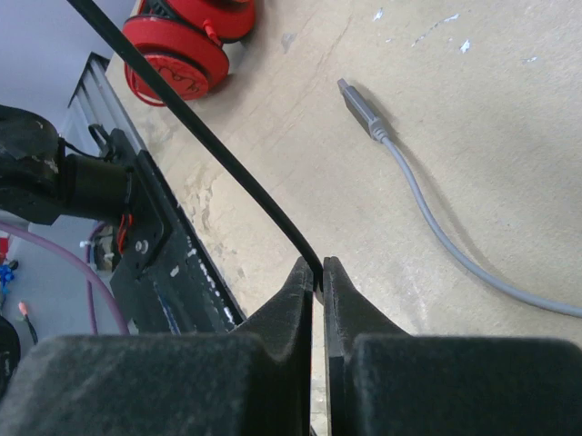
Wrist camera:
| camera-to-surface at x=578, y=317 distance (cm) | 15.7 |
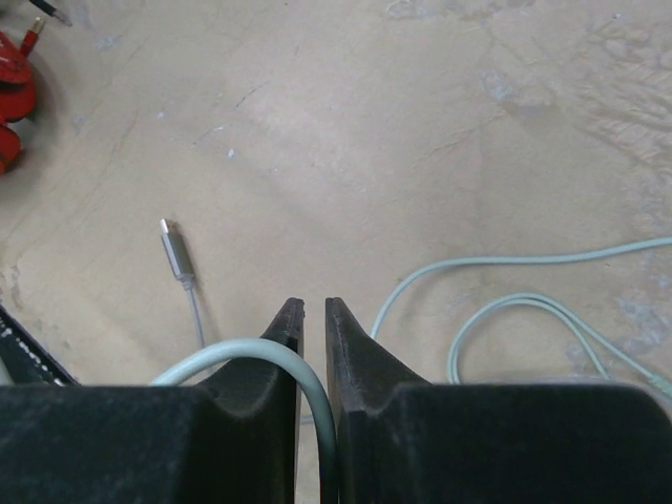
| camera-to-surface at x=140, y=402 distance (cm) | 3.3 |
